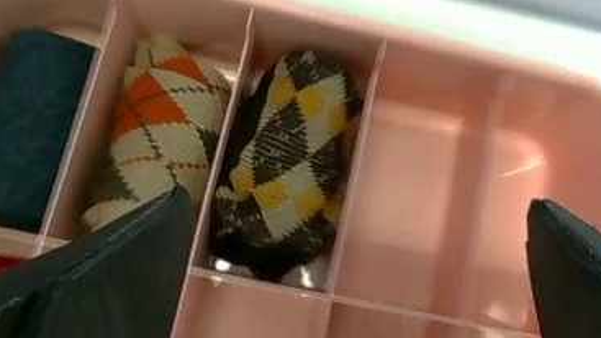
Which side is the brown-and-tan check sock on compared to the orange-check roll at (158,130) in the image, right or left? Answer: Right
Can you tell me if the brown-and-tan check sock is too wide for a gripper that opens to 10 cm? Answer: No
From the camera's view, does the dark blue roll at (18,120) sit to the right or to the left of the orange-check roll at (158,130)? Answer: Left
